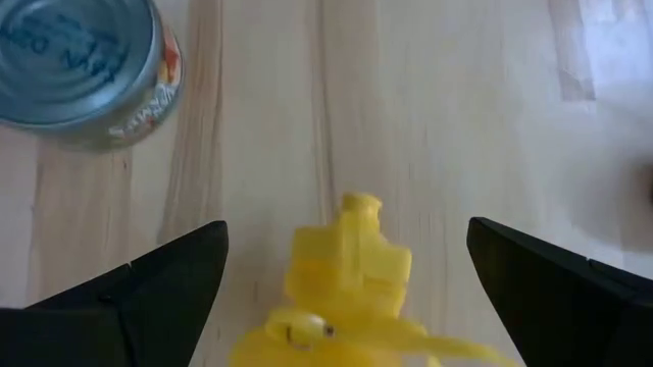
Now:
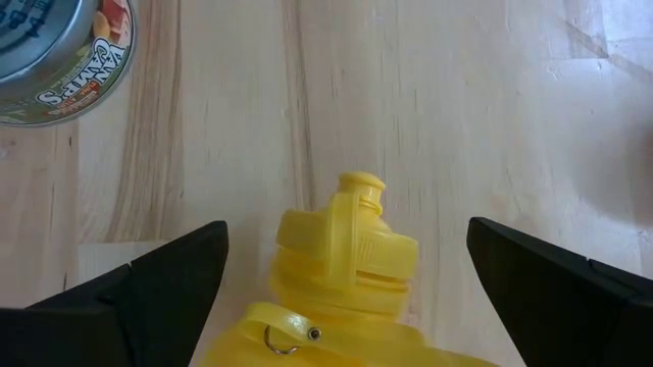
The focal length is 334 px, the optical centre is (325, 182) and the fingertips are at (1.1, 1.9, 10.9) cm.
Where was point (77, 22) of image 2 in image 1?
[147, 71]
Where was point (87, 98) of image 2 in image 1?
[143, 129]
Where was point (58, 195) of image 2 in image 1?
[114, 211]
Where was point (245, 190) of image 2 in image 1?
[275, 208]
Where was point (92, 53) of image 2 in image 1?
[153, 94]
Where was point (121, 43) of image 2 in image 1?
[174, 83]
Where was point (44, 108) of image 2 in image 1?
[110, 139]
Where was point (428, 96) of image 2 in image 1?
[434, 133]
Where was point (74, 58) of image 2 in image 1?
[140, 99]
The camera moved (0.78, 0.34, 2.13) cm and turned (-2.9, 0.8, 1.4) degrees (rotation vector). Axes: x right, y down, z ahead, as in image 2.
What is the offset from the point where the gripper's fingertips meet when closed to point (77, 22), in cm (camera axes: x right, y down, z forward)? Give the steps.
In image 1: (147, 71)
Lens distortion: small
With the camera's turn undone = (147, 71) rotated by (2.9, -0.8, -1.4) degrees = (135, 56)
Disparity in x = 135 − 77 = 58 px
Pixels from centre = 135 − 325 = -190 px
Depth = (focal length × move right − pixels from centre × move ahead) / disparity = (334 × 0.78 − (-190) × 2.13) / 58 = (260.52 − (-404.7)) / 58 = 665.22 / 58 = 11.5 cm
Right of the camera ≈ -8.7 cm
Down from the camera ≈ -5.6 cm
Offset = (right, down, depth) − fingertips = (-8.7, -5.6, 11.5) − (1.1, 1.9, 10.9) = (-9.8, -7.5, 0.6) cm
Would closing now pinch that exact spot? no
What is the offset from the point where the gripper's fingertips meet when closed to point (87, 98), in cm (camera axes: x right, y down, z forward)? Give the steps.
In image 1: (143, 129)
Lens distortion: small
With the camera's turn undone = (143, 129) rotated by (2.9, -0.8, -1.4) degrees = (134, 116)
Disparity in x = 134 − 87 = 47 px
Pixels from centre = 134 − 325 = -191 px
Depth = (focal length × move right − pixels from centre × move ahead) / disparity = (334 × 0.78 − (-191) × 2.13) / 47 = (260.52 − (-406.83)) / 47 = 667.35 / 47 = 14.2 cm
Right of the camera ≈ -10.3 cm
Down from the camera ≈ -3.6 cm
Offset = (right, down, depth) − fingertips = (-10.3, -3.6, 14.2) − (1.1, 1.9, 10.9) = (-11.4, -5.5, 3.3) cm
Would closing now pinch that exact spot? no
